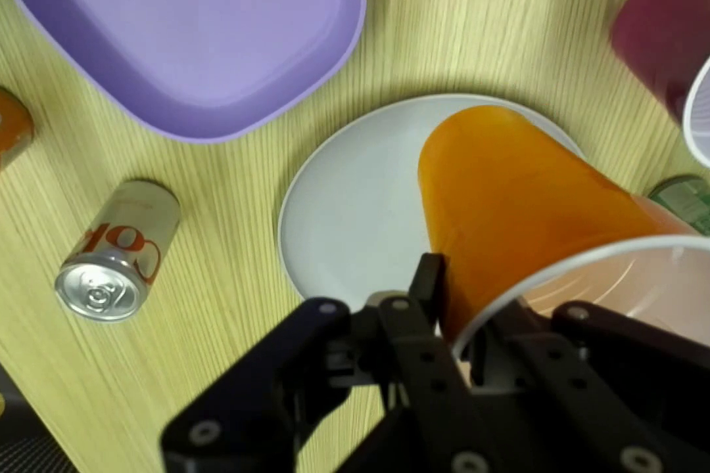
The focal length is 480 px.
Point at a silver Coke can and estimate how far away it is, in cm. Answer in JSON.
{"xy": [113, 261], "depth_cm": 30.7}
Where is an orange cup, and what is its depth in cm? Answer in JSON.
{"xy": [548, 238], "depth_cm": 12.1}
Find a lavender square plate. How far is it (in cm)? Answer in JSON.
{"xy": [204, 64], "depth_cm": 33.1}
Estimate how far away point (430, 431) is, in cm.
7.7
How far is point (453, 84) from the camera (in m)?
0.338
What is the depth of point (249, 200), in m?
0.398
